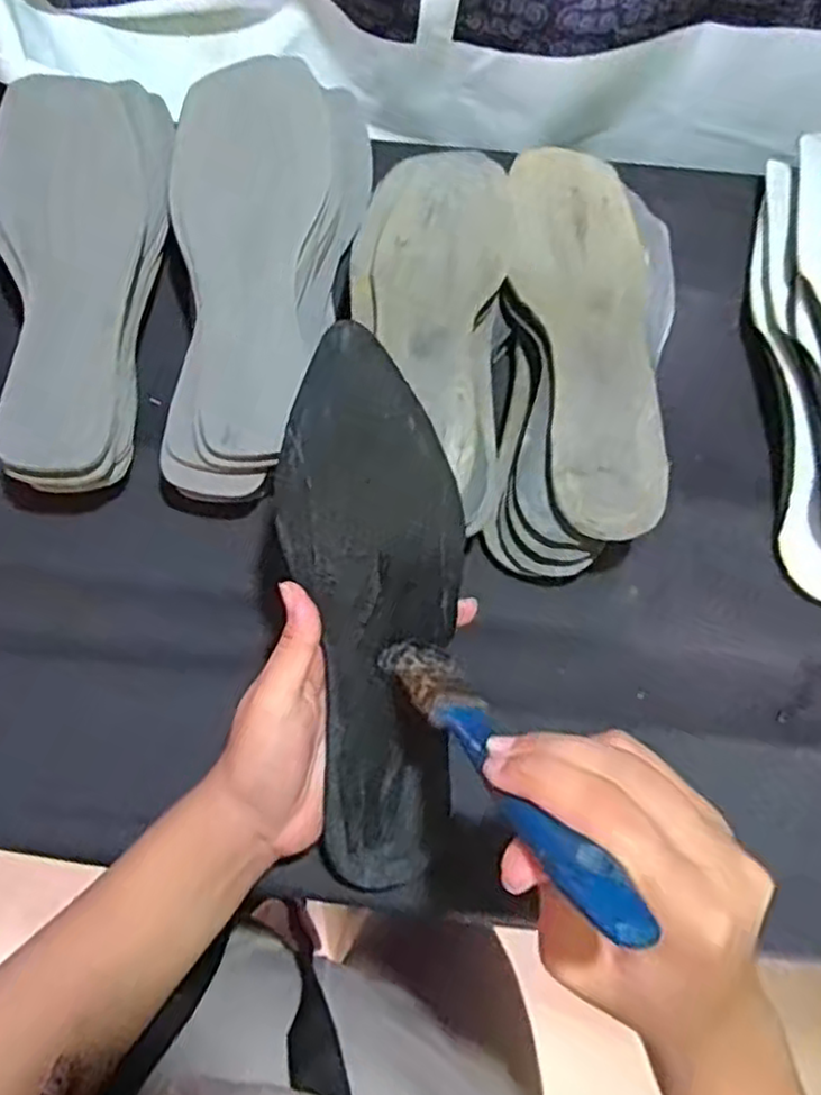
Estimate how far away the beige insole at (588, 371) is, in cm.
44.2
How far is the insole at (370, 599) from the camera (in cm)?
35.3
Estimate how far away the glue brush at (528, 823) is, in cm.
27.9
